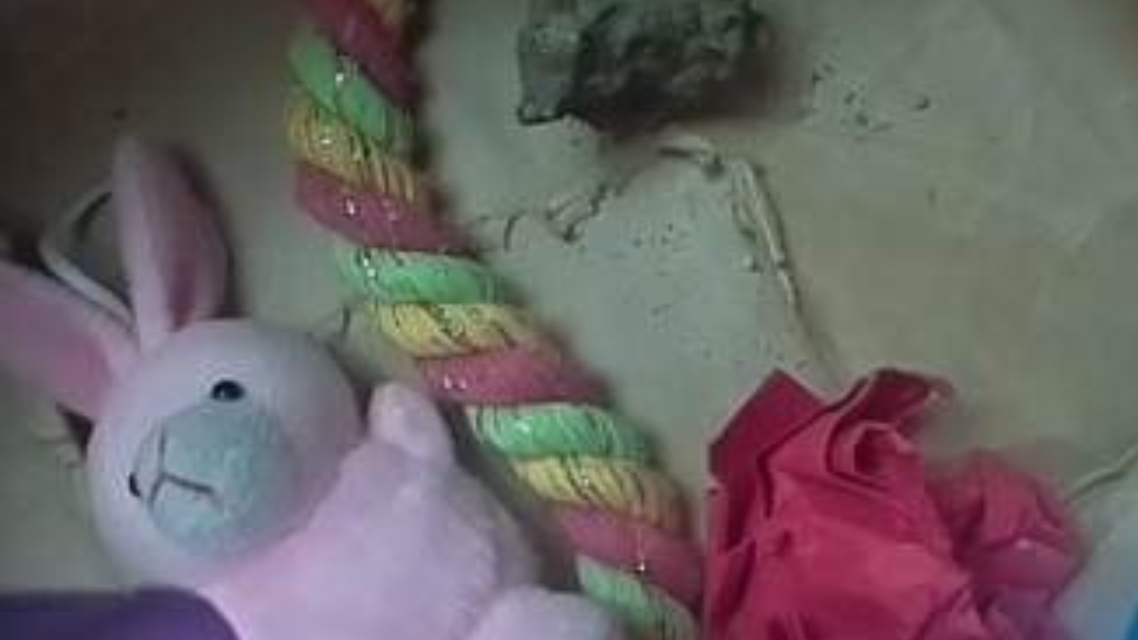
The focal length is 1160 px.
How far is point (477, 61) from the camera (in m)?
0.196
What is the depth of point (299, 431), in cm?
15.8
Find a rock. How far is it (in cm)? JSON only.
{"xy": [632, 15], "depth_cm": 16.5}
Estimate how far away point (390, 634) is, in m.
0.153
